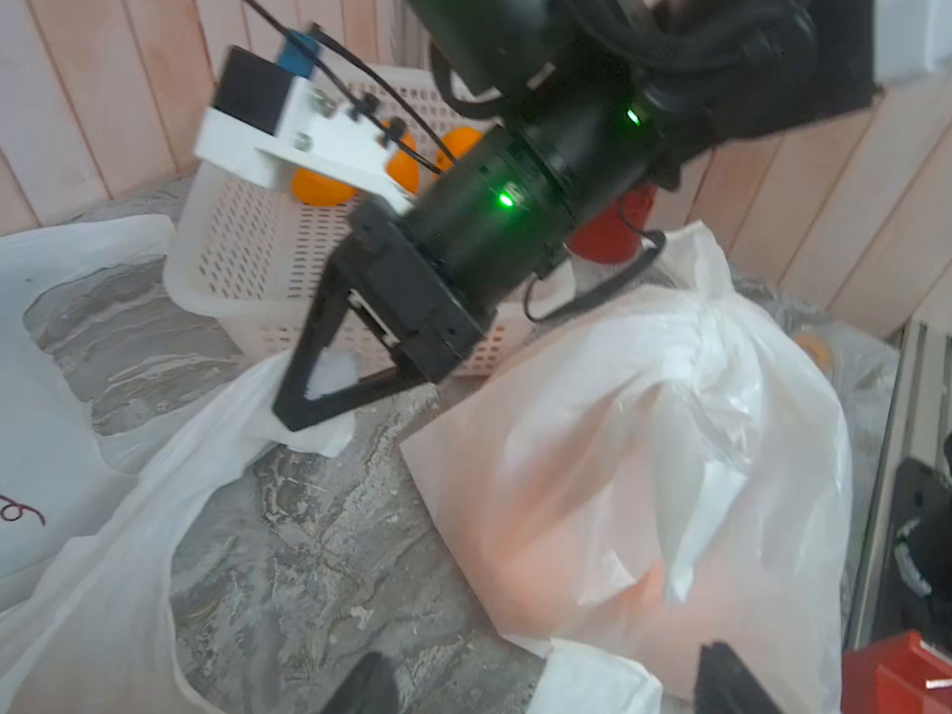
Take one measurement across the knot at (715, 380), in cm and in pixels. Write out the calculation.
Physical size ≈ 7.3 cm
Opposite edges: (701, 427), (741, 298)
Apparent size = √((741 - 701)² + (427 - 298)²) = 135 px
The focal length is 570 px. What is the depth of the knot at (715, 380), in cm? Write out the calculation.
Distance = focal length × physical size / apparent size = 570 × 7.3 / 135 = 30.8 cm
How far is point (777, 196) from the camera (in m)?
0.652
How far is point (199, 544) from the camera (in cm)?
34.3
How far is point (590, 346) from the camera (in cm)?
29.5
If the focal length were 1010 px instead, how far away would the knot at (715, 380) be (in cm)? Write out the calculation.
Distance = focal length × physical size / apparent size = 1010 × 7.3 / 135 = 54.6 cm
